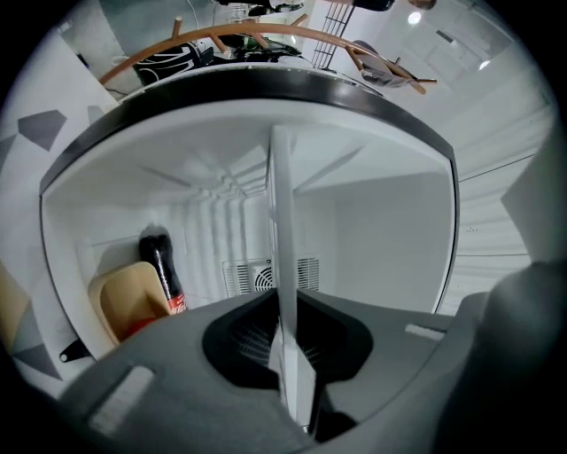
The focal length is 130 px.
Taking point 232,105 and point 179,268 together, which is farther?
point 179,268

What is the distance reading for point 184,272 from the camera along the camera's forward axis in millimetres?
222

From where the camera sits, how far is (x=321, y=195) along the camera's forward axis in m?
0.253

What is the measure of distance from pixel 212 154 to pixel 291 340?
0.147 m

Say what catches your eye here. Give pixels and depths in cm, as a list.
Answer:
- dark bottle (161,262): 18.0 cm

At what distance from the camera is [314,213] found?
25.6cm

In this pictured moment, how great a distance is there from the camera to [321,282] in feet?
0.892

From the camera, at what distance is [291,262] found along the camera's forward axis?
77 millimetres

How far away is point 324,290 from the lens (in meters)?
0.272

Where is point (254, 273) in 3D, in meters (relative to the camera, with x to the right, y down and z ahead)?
(-0.054, 0.095, 0.246)

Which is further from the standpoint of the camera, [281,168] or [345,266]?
[345,266]

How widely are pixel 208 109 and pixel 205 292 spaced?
29.5 cm

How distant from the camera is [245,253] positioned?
24.3 centimetres

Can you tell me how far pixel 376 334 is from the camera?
4.0 centimetres

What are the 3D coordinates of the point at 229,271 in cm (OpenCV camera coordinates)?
(-10.2, 9.2, 24.1)

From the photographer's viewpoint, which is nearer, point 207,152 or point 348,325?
point 348,325

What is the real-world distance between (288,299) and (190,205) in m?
0.227

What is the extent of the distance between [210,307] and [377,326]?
88 millimetres
